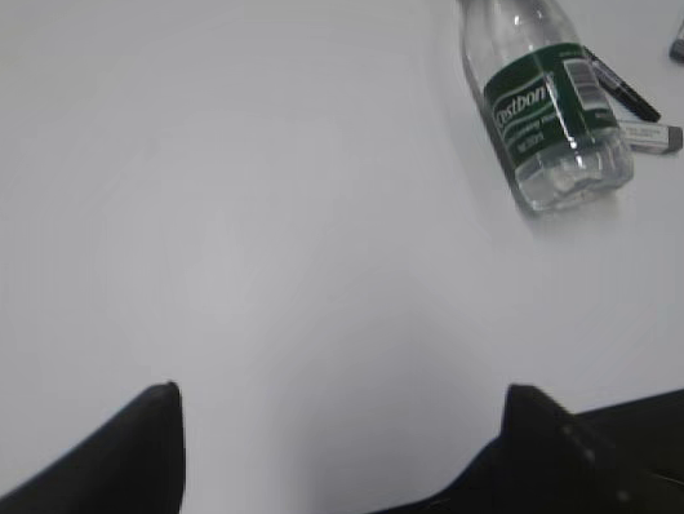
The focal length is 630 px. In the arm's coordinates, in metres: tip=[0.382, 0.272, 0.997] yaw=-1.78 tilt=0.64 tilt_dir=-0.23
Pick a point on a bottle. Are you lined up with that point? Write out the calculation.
Bottle: at (542, 101)
Where the gripper would land if lowered vertically: (324, 441)
Gap right in the picture ≈ 0.113 m
Gap up in the picture ≈ 0.174 m
Picture right, in the arm's axes = (cos(yaw), sin(yaw)) = (cos(-1.78), sin(-1.78)) = (-0.208, -0.978)
Picture up, in the arm's axes = (-sin(yaw), cos(yaw)) = (0.978, -0.208)
Move = gap right * picture right + gap up * picture up = 0.113 * (-0.208, -0.978) + 0.174 * (0.978, -0.208) = (0.147, -0.147) m
Target = tip + move = (0.382, 0.272) + (0.147, -0.147) = (0.529, 0.125) m
Distance to move = sqrt(0.147^2 + (-0.147)^2) = 0.208 m
Lined up (within 0.02 m)? 0.208 >= 0.02, so no
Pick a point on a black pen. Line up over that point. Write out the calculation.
Black pen: at (617, 88)
Where the gripper would land if lowered vertically: (324, 441)
Gap right in the picture ≈ 0.178 m
Gap up in the picture ≈ 0.211 m
Picture right, in the arm's axes = (cos(yaw), sin(yaw)) = (cos(-1.78), sin(-1.78)) = (-0.208, -0.978)
Picture up, in the arm's axes = (-sin(yaw), cos(yaw)) = (0.978, -0.208)
Move = gap right * picture right + gap up * picture up = 0.178 * (-0.208, -0.978) + 0.211 * (0.978, -0.208) = (0.169, -0.218) m
Target = tip + move = (0.382, 0.272) + (0.169, -0.218) = (0.551, 0.054) m
Distance to move = sqrt(0.169^2 + (-0.218)^2) = 0.276 m
Already lined up (within 0.02 m)? 0.276 >= 0.02, so no
